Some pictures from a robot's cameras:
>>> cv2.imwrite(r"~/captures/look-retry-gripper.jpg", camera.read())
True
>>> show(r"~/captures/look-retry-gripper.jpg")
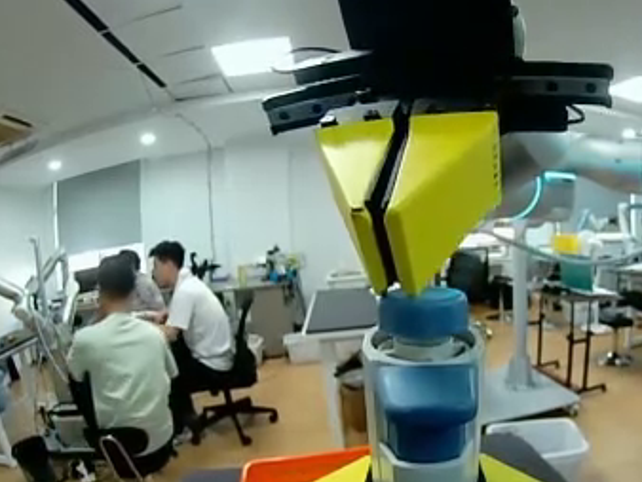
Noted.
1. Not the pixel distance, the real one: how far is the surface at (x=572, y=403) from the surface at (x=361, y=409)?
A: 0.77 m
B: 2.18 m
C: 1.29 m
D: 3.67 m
C: 1.29 m
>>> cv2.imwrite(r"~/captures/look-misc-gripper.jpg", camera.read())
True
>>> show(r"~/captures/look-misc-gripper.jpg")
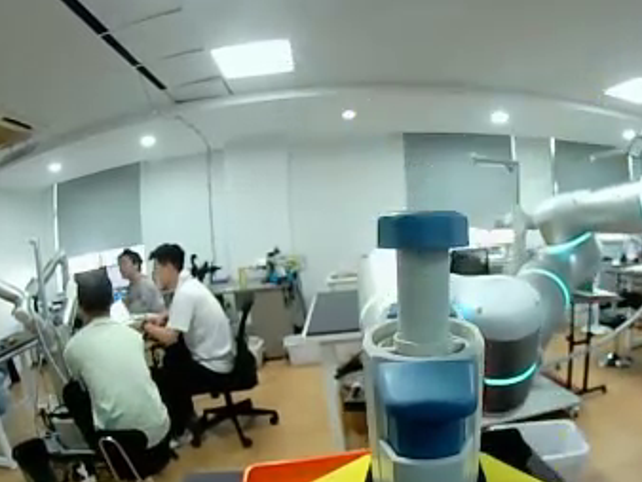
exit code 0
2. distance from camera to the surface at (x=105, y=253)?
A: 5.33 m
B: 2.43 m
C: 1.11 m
A: 5.33 m
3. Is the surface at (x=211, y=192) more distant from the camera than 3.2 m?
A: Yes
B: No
A: Yes
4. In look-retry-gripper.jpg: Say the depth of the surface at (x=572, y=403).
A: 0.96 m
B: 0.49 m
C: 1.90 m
C: 1.90 m
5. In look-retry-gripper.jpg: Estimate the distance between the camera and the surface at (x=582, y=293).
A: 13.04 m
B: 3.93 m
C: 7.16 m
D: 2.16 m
D: 2.16 m
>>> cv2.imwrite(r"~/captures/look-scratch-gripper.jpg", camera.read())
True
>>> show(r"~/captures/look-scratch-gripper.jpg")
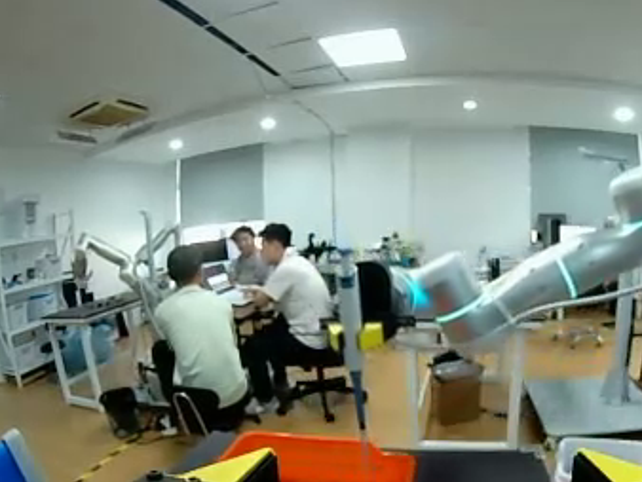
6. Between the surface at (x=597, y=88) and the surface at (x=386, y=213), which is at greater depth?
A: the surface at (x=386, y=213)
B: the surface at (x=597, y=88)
A: the surface at (x=386, y=213)
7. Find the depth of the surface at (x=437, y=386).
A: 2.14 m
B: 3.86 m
A: 2.14 m
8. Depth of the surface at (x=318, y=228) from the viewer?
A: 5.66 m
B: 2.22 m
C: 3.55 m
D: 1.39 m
A: 5.66 m
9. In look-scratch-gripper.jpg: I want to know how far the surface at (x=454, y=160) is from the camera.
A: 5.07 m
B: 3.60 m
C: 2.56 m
A: 5.07 m
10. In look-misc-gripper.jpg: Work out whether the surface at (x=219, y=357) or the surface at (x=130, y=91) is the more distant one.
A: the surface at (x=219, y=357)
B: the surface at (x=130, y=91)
B: the surface at (x=130, y=91)
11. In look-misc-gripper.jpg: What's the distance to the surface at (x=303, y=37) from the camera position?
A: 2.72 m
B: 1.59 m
A: 2.72 m
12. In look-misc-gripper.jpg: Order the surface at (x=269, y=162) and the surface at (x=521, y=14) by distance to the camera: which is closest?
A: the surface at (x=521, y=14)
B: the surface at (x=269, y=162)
A: the surface at (x=521, y=14)
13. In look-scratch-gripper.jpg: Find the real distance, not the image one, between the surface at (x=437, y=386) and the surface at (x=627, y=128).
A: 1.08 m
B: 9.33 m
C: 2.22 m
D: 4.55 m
D: 4.55 m
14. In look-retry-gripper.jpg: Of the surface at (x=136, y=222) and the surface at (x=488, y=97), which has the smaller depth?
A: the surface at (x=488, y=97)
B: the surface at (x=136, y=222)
A: the surface at (x=488, y=97)
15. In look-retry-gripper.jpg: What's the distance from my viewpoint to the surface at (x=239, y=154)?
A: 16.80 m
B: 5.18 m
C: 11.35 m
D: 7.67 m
B: 5.18 m
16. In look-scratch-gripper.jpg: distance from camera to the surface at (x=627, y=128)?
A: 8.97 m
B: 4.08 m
B: 4.08 m
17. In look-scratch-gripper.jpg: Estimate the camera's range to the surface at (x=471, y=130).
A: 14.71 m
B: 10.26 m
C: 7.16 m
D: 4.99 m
D: 4.99 m
